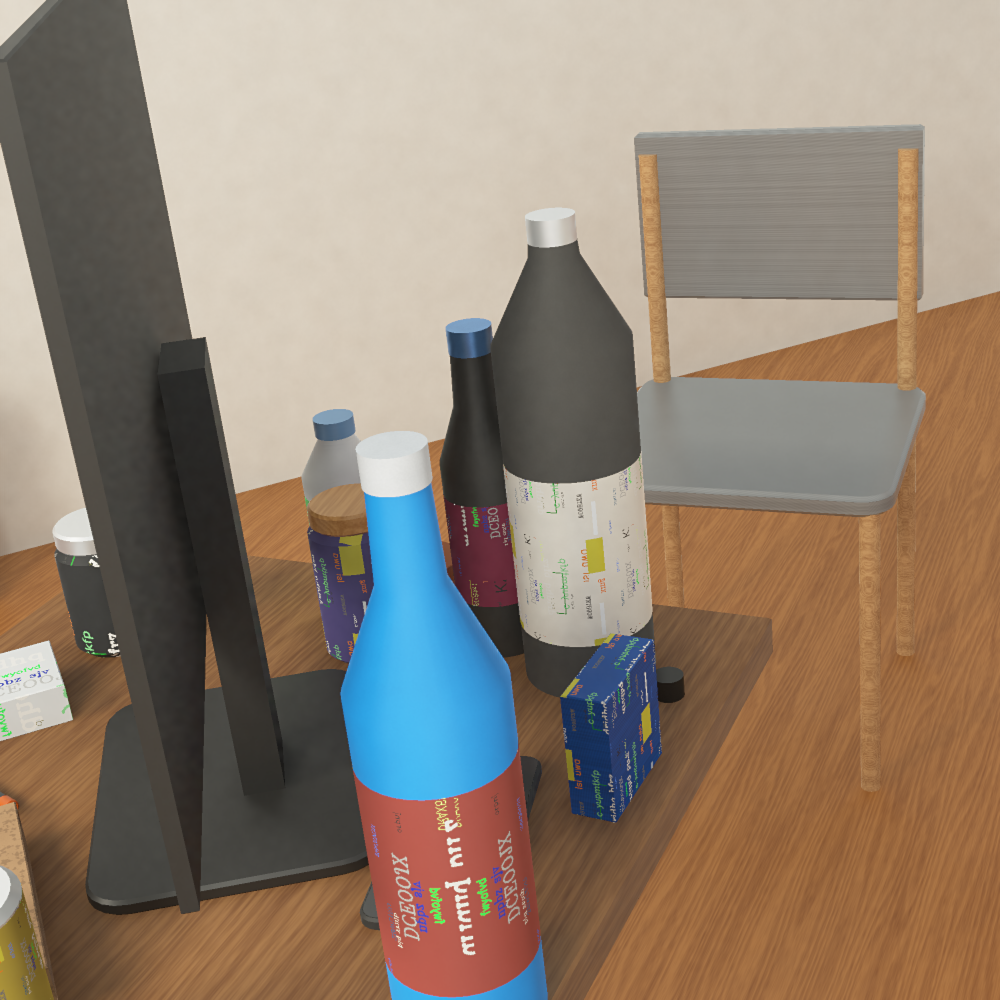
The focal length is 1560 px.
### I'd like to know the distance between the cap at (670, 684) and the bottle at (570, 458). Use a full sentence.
Between the cap at (670, 684) and the bottle at (570, 458), the distance is 0.5 feet.

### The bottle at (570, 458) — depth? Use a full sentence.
The bottle at (570, 458) is at a depth of 3.1 feet.

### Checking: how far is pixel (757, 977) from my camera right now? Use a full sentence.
Pixel (757, 977) is at a depth of 6.2 feet.

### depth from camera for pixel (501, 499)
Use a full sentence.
The camera is separated from pixel (501, 499) by 3.4 feet.

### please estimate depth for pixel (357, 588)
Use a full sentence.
Pixel (357, 588) has a depth from the camera of 3.5 feet.

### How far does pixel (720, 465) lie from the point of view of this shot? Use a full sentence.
Relative to the camera, pixel (720, 465) sits at a depth of 7.1 feet.

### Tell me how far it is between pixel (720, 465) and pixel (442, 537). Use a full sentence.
distance from pixel (720, 465) to pixel (442, 537) is roughly 3.4 feet

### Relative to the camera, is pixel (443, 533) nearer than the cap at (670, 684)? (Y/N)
N

